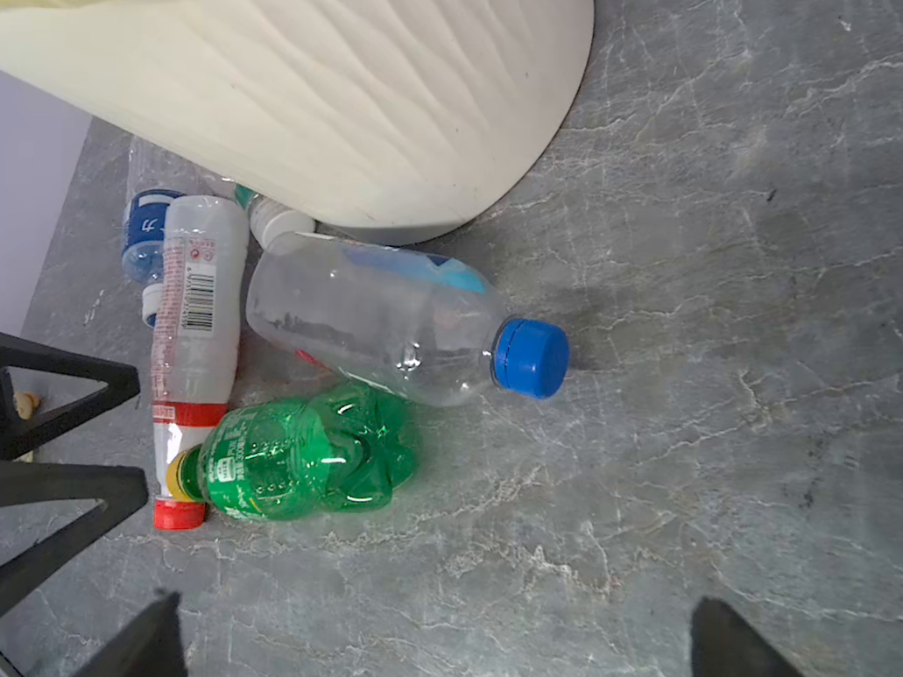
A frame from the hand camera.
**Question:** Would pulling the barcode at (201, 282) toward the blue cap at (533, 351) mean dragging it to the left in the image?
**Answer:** no

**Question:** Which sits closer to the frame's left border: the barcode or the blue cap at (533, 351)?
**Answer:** the barcode

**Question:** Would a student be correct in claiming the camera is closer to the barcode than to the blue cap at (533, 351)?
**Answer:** no

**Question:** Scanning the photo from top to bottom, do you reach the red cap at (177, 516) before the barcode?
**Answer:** no

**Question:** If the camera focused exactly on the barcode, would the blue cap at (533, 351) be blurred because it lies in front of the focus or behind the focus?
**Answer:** in front of the focus

